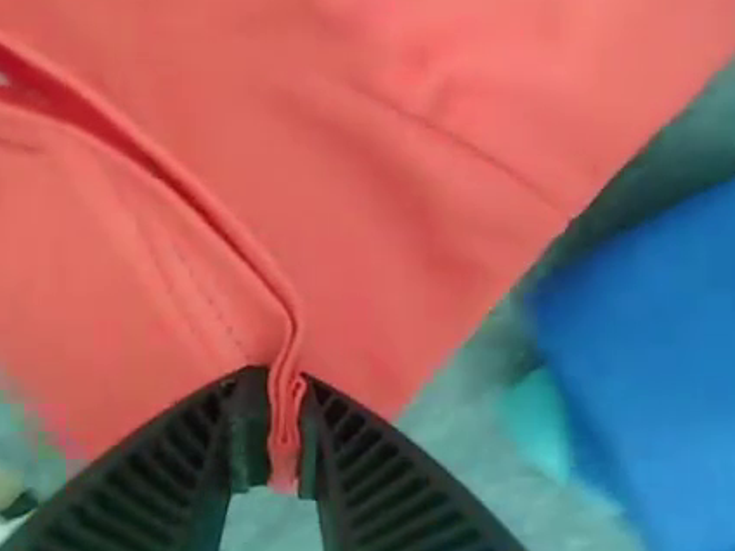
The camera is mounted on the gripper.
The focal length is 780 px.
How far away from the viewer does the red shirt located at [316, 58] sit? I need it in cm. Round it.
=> Estimated at 18 cm.
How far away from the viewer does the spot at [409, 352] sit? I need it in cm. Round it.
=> Estimated at 20 cm.
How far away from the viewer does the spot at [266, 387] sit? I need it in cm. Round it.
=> Estimated at 13 cm.
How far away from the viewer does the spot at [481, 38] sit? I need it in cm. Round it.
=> Estimated at 18 cm.
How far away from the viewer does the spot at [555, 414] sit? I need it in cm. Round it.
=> Estimated at 21 cm.
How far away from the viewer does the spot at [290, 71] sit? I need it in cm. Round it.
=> Estimated at 18 cm.
